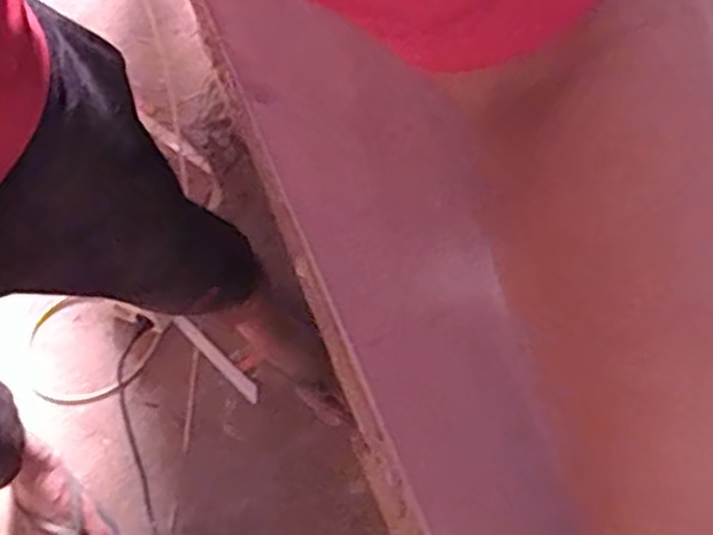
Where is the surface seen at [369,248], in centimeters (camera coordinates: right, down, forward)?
(0.7, -1.0, 41.0)

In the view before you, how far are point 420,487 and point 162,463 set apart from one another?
94.5cm

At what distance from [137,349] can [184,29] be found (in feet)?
2.253

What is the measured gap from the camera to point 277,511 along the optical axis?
117.8 cm

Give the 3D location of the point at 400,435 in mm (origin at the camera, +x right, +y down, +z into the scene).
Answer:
(21, 81, 372)

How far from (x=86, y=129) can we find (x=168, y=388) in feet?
2.393

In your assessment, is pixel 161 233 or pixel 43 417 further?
pixel 43 417

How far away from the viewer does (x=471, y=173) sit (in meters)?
0.417

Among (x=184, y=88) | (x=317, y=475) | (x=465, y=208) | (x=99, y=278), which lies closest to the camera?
(x=465, y=208)

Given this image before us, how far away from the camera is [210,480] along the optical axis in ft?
3.965

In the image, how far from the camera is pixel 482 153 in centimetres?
41.6

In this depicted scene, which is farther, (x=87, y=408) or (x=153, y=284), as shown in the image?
(x=87, y=408)

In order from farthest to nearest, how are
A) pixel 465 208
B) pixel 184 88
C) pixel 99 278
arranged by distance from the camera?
1. pixel 184 88
2. pixel 99 278
3. pixel 465 208

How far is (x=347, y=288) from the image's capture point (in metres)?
0.400

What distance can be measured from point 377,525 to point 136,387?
455 mm

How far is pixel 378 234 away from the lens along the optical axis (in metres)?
0.413

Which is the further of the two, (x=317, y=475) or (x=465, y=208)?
(x=317, y=475)

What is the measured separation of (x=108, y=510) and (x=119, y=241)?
63.0cm

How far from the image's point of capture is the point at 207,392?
49.88 inches

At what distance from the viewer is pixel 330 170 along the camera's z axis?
423 millimetres

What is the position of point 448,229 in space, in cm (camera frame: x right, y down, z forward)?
(4.9, -2.1, 41.3)

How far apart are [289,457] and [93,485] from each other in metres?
0.312

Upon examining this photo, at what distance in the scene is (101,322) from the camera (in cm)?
132.4
